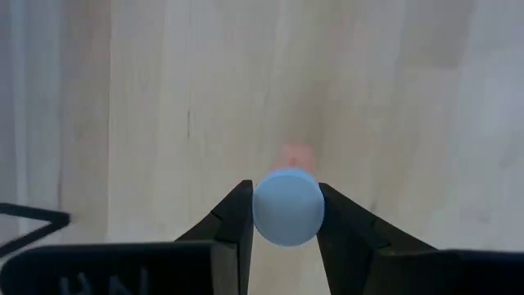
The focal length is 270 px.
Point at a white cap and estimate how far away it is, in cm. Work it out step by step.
Position in the image: (286, 207)
Endpoints: (288, 168), (288, 246)
Size in the image = 246 − 168 = 78 px
Physical size ≈ 2.7 cm
Depth = focal length × physical size / size in the image = 270 × 2.7 / 78 = 9.3 cm
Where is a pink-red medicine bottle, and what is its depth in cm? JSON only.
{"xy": [296, 154], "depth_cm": 22.3}
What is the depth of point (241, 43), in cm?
21.3
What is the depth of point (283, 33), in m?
0.208
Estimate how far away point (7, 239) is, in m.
0.269
